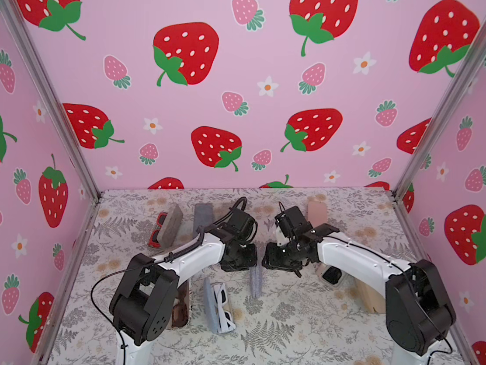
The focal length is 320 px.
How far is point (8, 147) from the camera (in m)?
0.788
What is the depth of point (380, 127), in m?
1.059
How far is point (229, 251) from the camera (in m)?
0.722
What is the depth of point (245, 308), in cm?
94.0
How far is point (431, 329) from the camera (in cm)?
50.8
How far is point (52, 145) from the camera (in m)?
1.043
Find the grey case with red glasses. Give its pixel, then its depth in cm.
(168, 226), 104.4 cm
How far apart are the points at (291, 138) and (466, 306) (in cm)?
73.1
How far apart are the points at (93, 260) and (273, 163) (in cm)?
70.9
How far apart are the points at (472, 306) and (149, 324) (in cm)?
90.7
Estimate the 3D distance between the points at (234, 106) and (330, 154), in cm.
39.2
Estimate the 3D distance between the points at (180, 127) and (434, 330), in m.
0.885
